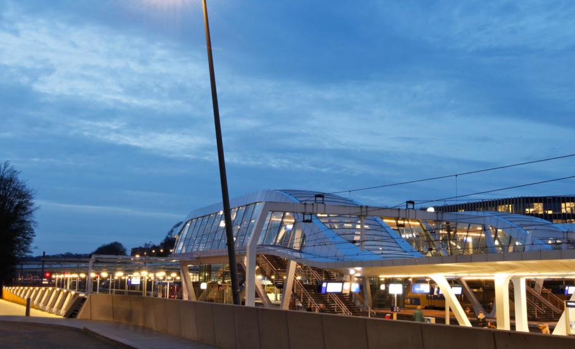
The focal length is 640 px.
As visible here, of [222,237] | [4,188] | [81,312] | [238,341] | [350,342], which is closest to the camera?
[350,342]

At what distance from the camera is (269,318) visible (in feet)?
45.4

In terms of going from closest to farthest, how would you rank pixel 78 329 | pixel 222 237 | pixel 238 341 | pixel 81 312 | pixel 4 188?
pixel 238 341 < pixel 78 329 < pixel 81 312 < pixel 222 237 < pixel 4 188

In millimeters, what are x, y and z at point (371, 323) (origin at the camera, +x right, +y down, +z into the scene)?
(1396, 2469, 10642)

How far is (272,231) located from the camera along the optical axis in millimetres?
55786

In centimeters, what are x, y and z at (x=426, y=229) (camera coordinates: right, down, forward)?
(1340, 527, 6153)

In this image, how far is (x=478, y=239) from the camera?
221 ft

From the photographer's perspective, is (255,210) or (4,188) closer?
(255,210)

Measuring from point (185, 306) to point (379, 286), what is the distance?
43.7 metres

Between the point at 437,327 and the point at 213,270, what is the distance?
56132 millimetres

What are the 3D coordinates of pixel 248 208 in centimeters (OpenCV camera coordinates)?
(-336, 296, 5599)

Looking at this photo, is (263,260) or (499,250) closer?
(263,260)

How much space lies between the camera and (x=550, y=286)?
77.1 meters

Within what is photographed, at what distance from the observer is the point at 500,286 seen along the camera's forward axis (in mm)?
28697

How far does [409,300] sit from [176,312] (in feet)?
163

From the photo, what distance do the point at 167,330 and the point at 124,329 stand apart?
2.42m

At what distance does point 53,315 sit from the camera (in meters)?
34.1

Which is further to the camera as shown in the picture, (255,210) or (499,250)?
(499,250)

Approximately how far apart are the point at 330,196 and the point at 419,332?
4876cm

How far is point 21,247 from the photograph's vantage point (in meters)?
70.3

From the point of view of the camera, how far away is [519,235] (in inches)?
2628

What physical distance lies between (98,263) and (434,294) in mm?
31416

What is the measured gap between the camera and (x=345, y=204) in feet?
180
